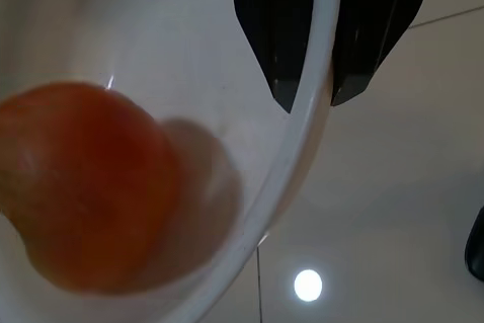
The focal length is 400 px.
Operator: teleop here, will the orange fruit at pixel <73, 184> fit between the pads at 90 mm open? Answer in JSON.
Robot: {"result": true}
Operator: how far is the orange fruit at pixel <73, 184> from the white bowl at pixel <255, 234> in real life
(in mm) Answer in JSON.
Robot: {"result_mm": 64}
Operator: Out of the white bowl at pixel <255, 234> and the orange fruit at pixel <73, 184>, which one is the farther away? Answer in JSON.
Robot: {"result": "orange fruit"}
